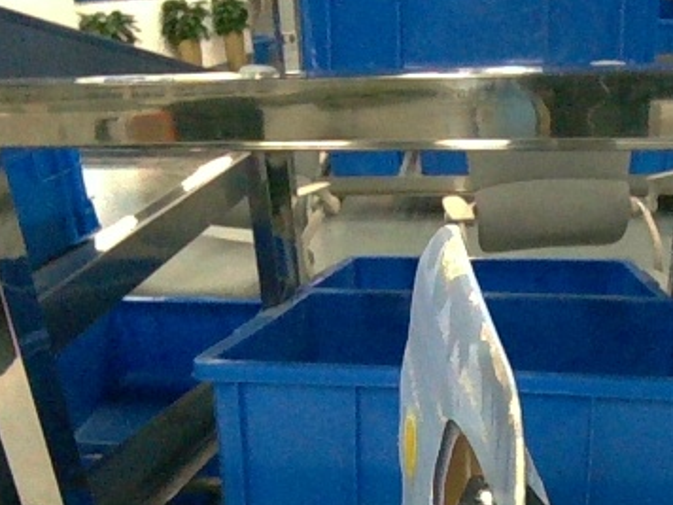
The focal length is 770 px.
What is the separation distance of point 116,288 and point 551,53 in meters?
0.508

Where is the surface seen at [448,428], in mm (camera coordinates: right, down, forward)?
(20, 31, 133)

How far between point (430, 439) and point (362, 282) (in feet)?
3.668

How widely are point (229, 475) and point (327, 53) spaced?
409 mm

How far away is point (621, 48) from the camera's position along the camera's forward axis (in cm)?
69.6

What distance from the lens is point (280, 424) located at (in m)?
0.643

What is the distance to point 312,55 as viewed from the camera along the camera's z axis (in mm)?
770

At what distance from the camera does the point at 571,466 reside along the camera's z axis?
23.24 inches

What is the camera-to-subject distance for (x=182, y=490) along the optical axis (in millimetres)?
844

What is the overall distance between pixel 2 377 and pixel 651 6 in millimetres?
624

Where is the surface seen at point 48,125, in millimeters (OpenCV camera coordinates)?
(-183, -80, 523)

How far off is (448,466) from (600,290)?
1076 millimetres

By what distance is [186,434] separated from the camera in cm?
93.5

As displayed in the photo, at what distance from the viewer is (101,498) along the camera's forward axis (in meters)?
0.752

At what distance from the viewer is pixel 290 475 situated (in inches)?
25.55

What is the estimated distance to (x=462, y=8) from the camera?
0.724m

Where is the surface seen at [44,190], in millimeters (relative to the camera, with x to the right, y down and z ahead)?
(-302, -63, 846)

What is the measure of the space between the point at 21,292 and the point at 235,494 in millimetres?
245
